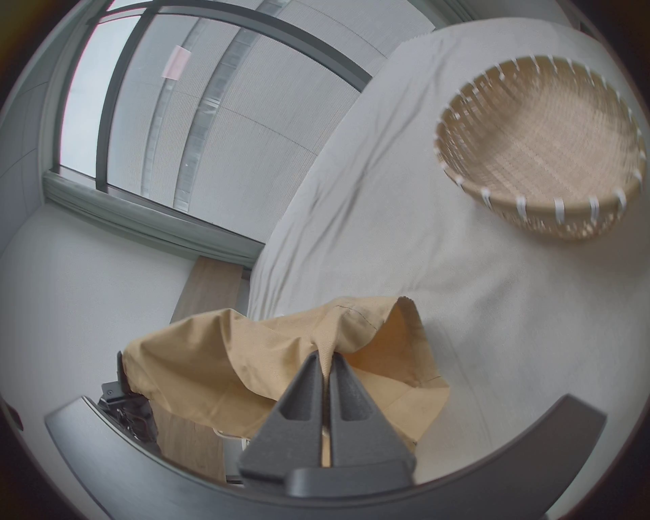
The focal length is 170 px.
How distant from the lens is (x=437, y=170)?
24.6 centimetres

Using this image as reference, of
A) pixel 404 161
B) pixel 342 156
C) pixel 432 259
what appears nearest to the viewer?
pixel 432 259

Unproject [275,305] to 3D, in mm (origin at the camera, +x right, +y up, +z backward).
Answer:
(-204, -182, -696)

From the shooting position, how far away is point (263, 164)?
1.054m

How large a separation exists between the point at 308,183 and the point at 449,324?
34.52 inches

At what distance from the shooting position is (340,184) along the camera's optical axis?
540 mm

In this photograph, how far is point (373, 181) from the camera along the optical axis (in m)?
0.395

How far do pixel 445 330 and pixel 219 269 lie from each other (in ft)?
4.872

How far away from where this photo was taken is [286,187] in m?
1.184

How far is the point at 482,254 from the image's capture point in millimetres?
160

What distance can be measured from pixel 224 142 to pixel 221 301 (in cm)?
107.4

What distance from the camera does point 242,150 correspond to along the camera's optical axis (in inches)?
38.21

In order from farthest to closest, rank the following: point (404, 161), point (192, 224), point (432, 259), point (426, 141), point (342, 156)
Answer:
point (192, 224) → point (342, 156) → point (404, 161) → point (426, 141) → point (432, 259)

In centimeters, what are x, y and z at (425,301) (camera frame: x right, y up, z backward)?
(13.4, -5.4, -21.2)

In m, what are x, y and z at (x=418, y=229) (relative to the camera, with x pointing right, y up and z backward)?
(0.147, 0.048, -0.253)

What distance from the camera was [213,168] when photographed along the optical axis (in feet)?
3.261

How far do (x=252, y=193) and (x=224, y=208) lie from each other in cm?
25.3

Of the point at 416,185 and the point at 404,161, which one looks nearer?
the point at 416,185

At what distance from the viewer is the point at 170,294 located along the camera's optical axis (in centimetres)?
97.9

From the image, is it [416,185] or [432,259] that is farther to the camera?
[416,185]

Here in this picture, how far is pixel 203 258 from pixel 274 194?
0.783 metres

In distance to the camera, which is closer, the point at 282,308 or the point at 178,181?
the point at 282,308

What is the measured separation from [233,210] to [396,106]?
1227mm
